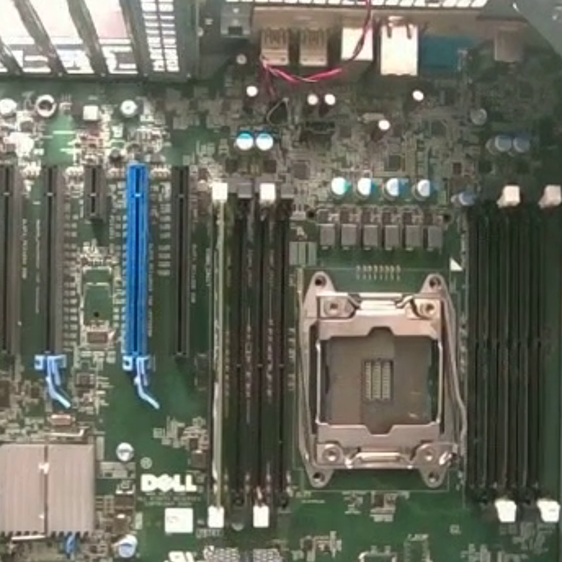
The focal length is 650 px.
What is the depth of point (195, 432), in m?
0.314
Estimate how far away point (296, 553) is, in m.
0.314
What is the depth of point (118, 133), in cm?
31.4
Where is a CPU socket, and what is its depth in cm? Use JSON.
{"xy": [371, 391], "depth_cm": 31.3}
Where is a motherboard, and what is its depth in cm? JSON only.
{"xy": [234, 309], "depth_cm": 31.3}
